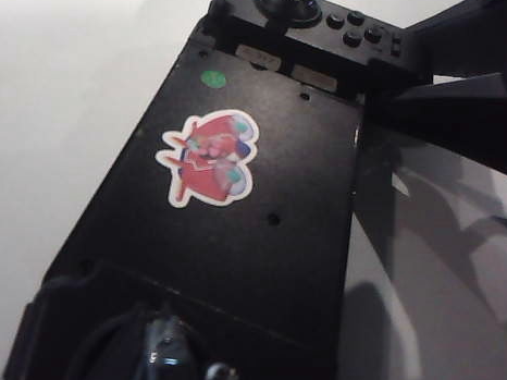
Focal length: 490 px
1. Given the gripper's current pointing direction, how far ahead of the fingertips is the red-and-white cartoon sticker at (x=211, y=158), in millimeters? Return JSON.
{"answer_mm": 77}
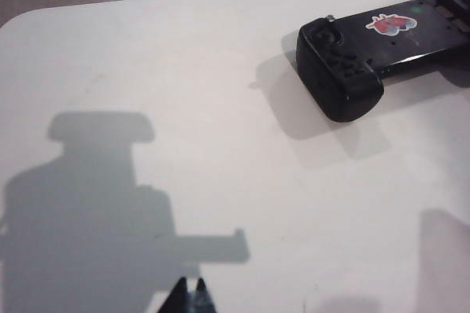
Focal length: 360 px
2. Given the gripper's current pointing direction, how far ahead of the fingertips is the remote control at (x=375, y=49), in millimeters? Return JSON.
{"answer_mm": 278}
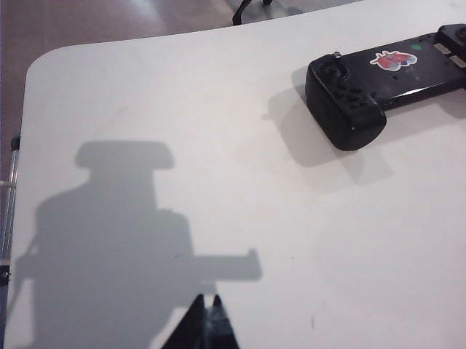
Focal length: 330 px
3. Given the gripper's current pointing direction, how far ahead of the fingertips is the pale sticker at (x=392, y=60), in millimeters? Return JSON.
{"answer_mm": 311}
